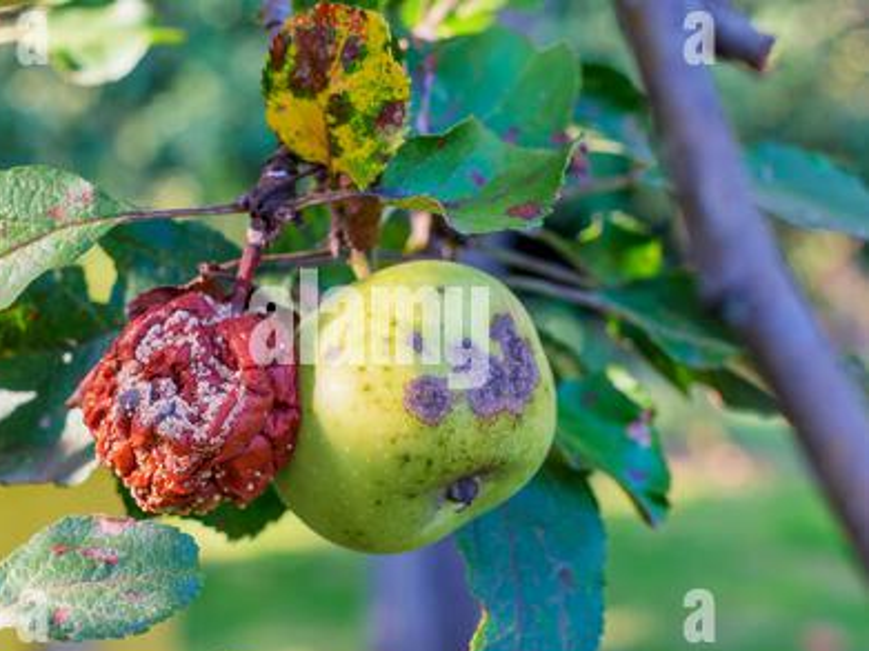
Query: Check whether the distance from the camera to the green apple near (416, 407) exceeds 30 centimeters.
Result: Yes.
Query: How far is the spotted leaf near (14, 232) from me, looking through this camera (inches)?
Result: 19.4
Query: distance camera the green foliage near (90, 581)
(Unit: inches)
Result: 18.5
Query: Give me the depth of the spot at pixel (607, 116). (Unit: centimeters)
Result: 70.9
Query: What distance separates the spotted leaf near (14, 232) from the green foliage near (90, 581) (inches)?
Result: 3.3
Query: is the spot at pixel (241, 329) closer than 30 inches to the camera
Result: Yes.
